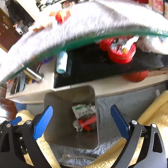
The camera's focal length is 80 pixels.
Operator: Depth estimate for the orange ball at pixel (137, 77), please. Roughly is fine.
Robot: Around 28cm
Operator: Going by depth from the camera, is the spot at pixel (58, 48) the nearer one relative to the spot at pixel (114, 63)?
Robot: Yes
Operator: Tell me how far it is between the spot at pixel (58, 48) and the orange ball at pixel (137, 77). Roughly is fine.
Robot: Around 31cm
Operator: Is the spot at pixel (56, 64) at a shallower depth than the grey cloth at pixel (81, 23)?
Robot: No
